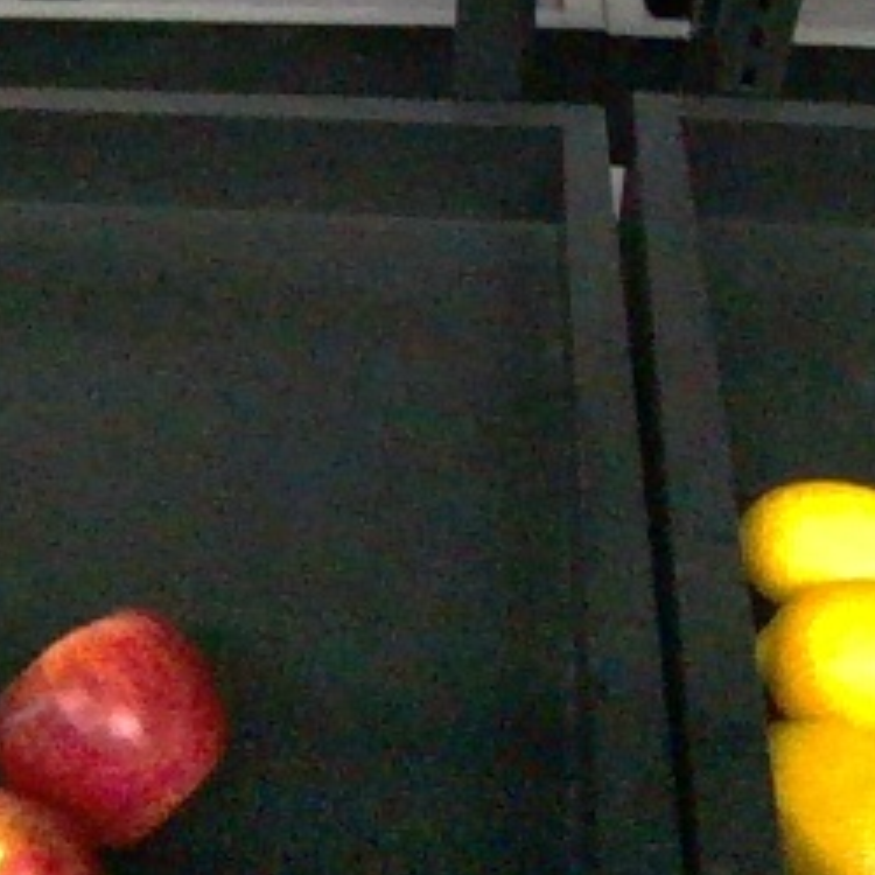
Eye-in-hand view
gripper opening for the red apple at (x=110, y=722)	7.9 centimetres
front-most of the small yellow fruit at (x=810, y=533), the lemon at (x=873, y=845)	The lemon
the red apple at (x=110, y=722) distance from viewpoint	49.0 centimetres
